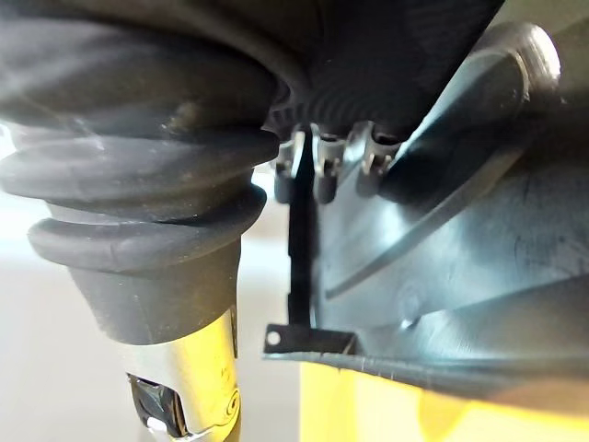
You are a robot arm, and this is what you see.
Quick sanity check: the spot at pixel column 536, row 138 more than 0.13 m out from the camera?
no
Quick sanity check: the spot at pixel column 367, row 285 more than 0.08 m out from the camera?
yes
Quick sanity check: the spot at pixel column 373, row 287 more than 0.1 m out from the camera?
yes
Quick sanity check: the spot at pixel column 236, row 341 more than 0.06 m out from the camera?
yes
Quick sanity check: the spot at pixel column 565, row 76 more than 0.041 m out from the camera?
yes
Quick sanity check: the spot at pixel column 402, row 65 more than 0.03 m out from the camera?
yes
